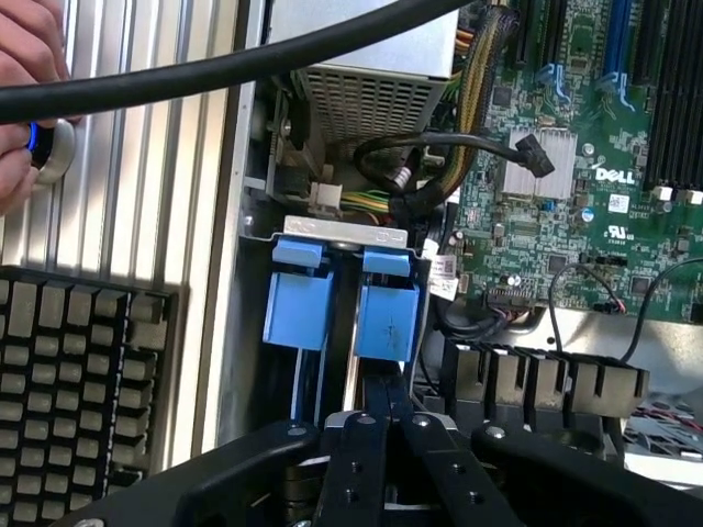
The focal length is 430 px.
Operator: Depth reading at the spot at (430, 205), in inches? Leave out the unit.
Robot: 8.8
Operator: Depth reading at the spot at (230, 318), in inches? Leave out the unit.
Robot: 5.7
Operator: Depth reading at the spot at (533, 111), in inches? Leave out the unit.
Robot: 11.3
Operator: Depth reading at the spot at (347, 152), in inches? Leave out the unit.
Robot: 10.6
Operator: Depth reading at the spot at (96, 237), in inches? Leave out the unit.
Robot: 12.5
Operator: Depth reading at the spot at (345, 205), in inches? Leave out the unit.
Robot: 8.6
